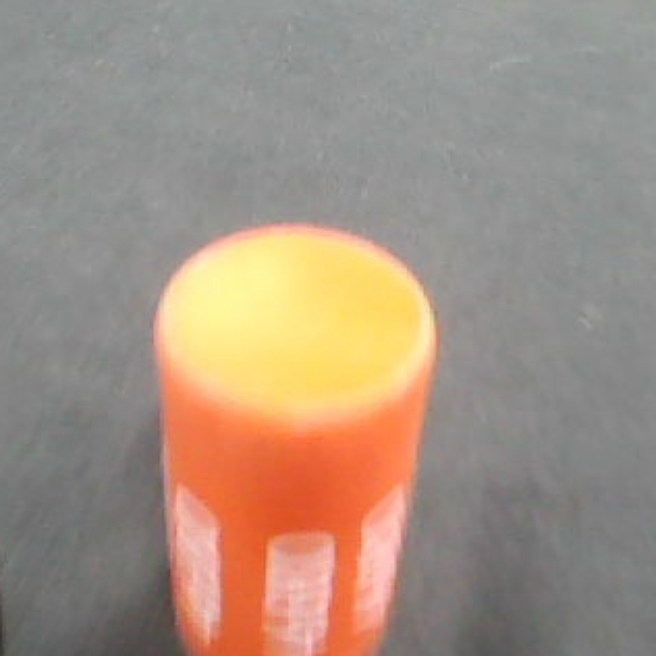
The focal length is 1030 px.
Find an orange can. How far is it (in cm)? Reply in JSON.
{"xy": [293, 333], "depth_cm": 15.2}
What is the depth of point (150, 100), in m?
0.334
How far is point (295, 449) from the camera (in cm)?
14.3
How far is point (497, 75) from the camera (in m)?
0.366
